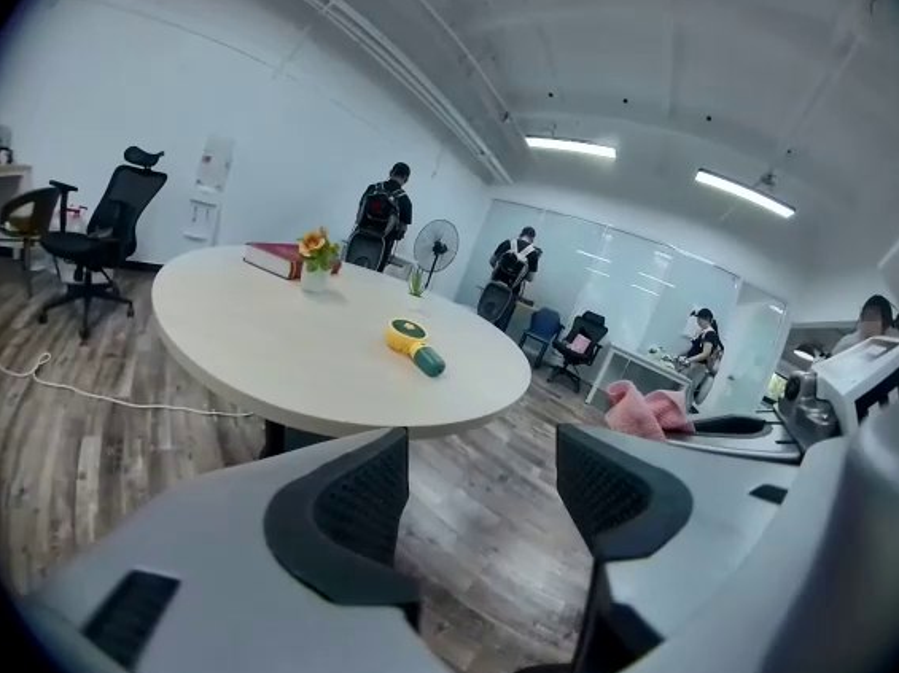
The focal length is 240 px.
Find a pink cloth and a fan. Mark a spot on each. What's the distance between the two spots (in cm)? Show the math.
Pink cloth: at (661, 412), depth ≈ 14.3 cm
Fan: at (438, 239), depth ≈ 358.7 cm
Difference across the image ≈ 144.0 cm
Depth difference = 358.7 − 14.3 = 344.4 cm
Straight-line distance = √(difference across the image² + depth difference²) = √(144.0² + 344.4²) = 373.3 cm
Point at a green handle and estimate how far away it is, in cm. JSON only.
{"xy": [427, 358], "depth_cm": 40.4}
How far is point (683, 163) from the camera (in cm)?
265.8
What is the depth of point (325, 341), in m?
0.365
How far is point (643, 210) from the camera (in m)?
3.430
